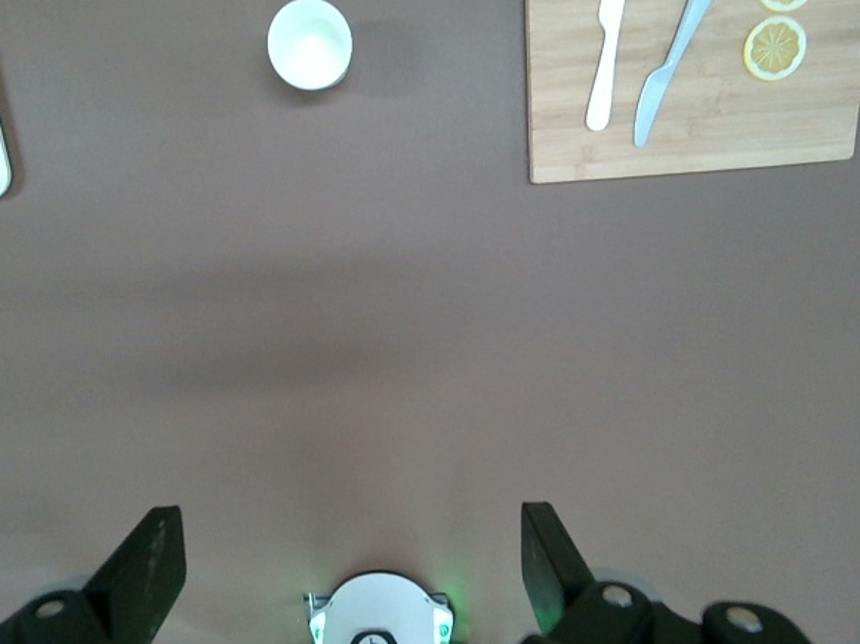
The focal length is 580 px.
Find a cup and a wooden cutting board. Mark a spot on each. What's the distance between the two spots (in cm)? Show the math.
Cup: at (308, 33), depth ≈ 52.6 cm
Wooden cutting board: at (723, 119), depth ≈ 58.5 cm
Offset across the image ≈ 42.2 cm
Depth offset = 58.5 − 52.6 = 5.9 cm
Straight-line distance = √(offset across the image² + depth offset²) = √(42.2² + 5.9²) = 42.6 cm
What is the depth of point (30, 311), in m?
0.67
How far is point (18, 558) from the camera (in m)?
0.75
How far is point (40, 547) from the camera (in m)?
0.74
